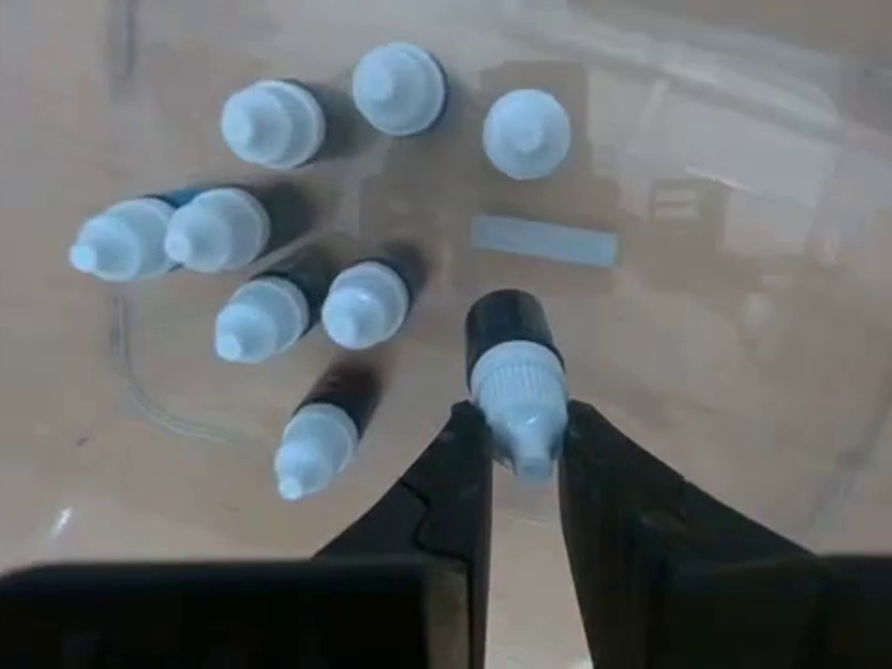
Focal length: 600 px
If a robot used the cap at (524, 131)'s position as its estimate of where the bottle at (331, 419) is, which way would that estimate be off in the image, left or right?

Right

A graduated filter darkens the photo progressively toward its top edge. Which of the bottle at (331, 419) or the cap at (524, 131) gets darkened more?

The cap

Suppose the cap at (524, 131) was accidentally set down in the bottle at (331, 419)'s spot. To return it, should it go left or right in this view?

Right

